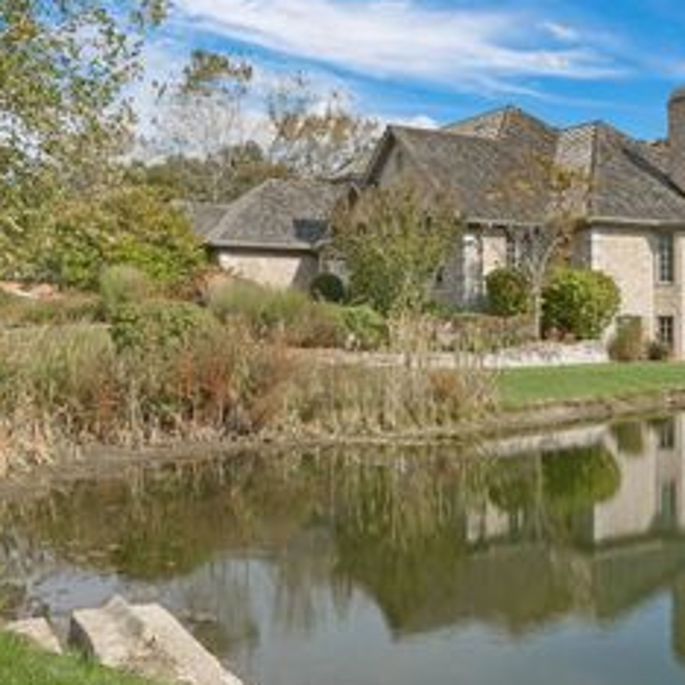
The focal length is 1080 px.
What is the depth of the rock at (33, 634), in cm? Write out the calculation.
Edge pixels: (7, 622), (63, 652)
True size ≈ 38.7 cm
Size in pixels = √((63 − 7)² + (652 − 622)²) = 64 px
Depth = focal length × true size / size in pixels = 1080 × 38.7 / 64 = 653.1 cm
